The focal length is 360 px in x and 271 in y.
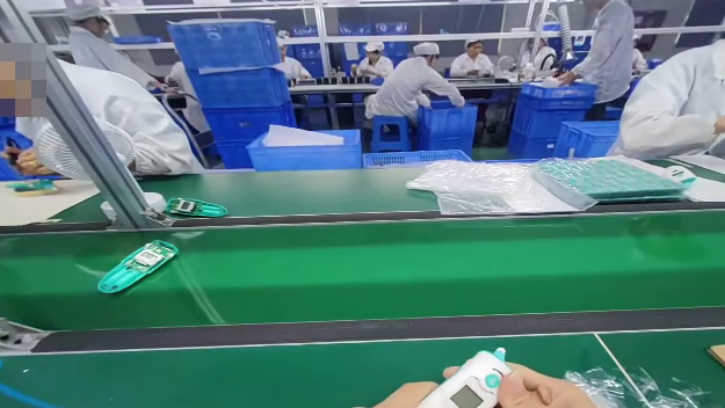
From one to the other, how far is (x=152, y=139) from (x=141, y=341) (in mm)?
727

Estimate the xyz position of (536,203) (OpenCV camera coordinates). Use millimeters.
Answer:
(348, -1, 703)

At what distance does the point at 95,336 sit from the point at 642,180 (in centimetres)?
98.0

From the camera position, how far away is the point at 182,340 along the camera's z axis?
0.396 m

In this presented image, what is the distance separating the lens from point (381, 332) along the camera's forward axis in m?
0.379

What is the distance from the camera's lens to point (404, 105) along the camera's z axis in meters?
3.149

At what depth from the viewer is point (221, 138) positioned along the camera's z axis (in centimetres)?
282.8

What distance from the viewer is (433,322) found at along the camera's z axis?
0.385 metres

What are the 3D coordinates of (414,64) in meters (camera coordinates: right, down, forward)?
(0.405, -1.337, 2.940)

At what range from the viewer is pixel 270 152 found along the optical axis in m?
1.770

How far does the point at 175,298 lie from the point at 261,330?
51.8cm

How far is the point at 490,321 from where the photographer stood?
1.229 ft

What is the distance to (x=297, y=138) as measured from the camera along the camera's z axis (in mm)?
2074

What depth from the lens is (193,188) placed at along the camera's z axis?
40.79 inches

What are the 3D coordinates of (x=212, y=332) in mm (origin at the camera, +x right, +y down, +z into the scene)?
(-173, 197, 403)
